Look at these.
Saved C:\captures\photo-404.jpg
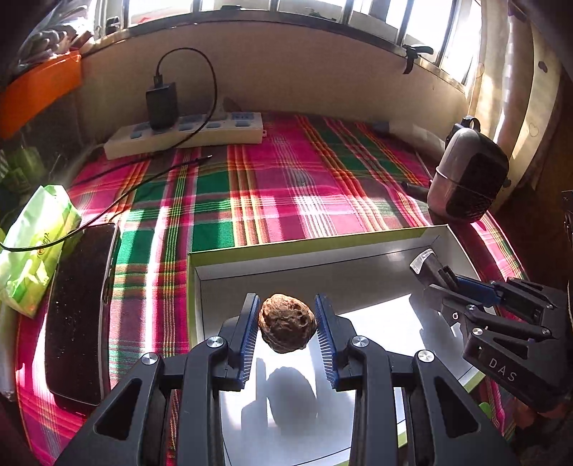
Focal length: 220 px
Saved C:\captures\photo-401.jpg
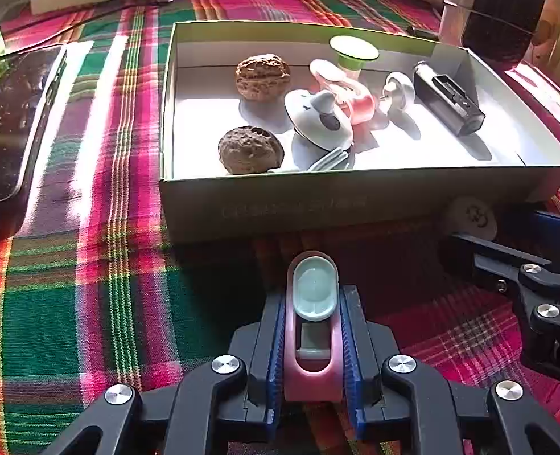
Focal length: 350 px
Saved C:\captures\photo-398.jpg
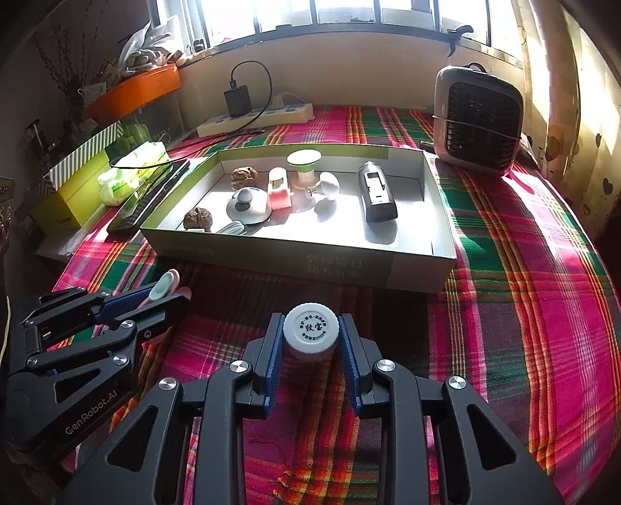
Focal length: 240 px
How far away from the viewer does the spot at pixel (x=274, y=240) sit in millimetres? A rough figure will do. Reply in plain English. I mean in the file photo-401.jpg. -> It's about 148 mm away.
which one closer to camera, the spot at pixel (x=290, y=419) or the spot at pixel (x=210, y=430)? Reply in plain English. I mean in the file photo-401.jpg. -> The spot at pixel (x=210, y=430) is the nearer one.
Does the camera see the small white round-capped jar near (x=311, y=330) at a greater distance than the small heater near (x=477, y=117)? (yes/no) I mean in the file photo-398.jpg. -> No
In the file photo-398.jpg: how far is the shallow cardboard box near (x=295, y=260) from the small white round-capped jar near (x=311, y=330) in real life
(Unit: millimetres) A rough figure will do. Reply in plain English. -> Looks like 53 mm.
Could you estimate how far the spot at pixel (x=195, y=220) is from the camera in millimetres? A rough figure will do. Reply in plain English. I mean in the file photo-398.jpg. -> Close to 187 mm.
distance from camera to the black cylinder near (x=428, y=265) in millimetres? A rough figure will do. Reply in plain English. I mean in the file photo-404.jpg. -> I'd estimate 152 mm.
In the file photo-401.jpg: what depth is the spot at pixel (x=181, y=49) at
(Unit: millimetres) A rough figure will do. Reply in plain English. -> Depth: 207 mm.
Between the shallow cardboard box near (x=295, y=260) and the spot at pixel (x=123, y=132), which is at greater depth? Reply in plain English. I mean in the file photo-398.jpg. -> I think the spot at pixel (x=123, y=132).
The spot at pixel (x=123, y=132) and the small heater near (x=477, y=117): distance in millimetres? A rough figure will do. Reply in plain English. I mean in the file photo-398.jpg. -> They're about 633 mm apart.
